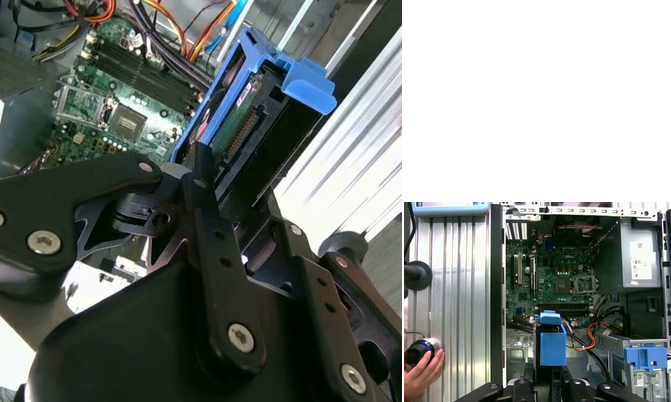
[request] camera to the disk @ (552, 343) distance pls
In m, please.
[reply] Approx. 0.123 m.
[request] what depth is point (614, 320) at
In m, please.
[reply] Approx. 0.476 m.
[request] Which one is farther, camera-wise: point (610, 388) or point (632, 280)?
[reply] Point (632, 280).
